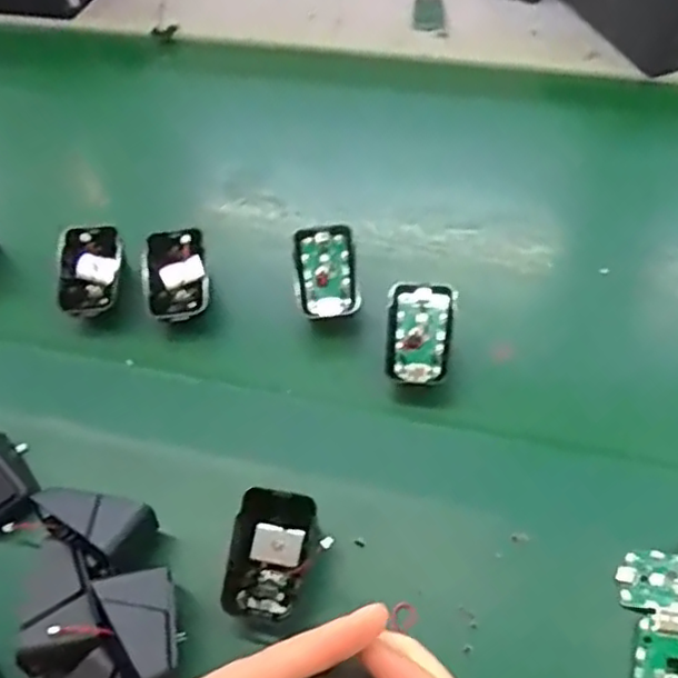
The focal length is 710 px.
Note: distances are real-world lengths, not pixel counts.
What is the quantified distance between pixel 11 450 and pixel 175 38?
50.4 cm

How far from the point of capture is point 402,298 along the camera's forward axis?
480 millimetres

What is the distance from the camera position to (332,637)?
0.229 metres

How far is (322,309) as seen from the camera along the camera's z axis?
0.508m

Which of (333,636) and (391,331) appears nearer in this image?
(333,636)

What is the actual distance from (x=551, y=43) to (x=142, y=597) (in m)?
0.617

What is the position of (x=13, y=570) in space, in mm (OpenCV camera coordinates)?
(-204, 149, 458)

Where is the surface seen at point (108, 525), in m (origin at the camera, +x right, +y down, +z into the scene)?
(-0.127, 0.105, 0.399)

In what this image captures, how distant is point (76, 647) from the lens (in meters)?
0.369

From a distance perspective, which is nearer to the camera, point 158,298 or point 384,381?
point 384,381

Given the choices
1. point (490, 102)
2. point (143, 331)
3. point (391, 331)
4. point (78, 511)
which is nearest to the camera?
point (78, 511)

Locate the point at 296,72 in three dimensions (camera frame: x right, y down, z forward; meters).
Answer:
(-0.041, -0.271, 0.770)

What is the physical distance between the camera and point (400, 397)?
0.480 meters

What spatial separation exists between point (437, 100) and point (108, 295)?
0.364 metres

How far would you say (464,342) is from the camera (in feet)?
1.596

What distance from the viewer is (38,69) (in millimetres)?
875

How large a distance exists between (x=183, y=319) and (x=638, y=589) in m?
0.349

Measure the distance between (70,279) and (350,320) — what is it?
213 millimetres

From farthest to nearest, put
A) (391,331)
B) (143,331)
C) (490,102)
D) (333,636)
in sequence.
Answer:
(490,102), (143,331), (391,331), (333,636)

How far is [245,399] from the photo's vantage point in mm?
508

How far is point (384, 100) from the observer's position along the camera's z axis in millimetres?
718

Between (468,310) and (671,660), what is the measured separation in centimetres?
25.7
